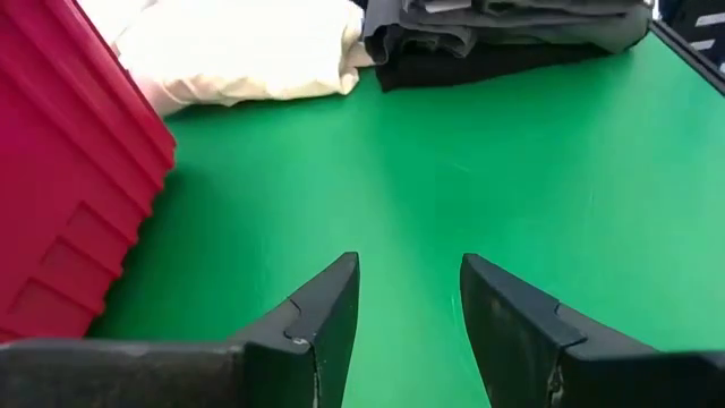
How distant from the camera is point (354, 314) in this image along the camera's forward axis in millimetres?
95

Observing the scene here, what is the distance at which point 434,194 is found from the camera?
0.341 meters

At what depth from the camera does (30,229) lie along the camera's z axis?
23.3cm

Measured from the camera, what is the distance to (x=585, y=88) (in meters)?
0.405

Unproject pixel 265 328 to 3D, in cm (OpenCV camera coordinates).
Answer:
(-1.7, 2.1, 6.3)

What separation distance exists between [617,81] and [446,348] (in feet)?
1.190

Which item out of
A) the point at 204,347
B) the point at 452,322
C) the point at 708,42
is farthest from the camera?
the point at 708,42

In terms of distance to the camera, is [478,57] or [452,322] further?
[478,57]

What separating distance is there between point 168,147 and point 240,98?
12.5cm

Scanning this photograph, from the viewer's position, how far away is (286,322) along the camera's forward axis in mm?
65

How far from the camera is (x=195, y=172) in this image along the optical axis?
1.351 feet

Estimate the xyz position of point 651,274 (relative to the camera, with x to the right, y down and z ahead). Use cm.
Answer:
(20.7, 4.8, 26.2)

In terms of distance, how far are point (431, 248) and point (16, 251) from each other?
0.920 feet

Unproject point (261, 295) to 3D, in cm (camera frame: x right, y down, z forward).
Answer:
(-8.5, 7.1, 30.0)

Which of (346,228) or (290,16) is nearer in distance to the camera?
(346,228)

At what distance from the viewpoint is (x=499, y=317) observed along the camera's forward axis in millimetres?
77

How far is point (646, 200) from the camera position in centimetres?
30.3

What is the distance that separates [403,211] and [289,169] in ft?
0.451

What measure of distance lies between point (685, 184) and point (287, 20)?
451mm

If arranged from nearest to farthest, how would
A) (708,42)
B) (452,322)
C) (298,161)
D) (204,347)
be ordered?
(204,347) < (452,322) < (298,161) < (708,42)

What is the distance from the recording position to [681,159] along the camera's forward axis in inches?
12.75

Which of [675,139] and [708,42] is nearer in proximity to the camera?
[675,139]

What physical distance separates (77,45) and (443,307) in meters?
0.344
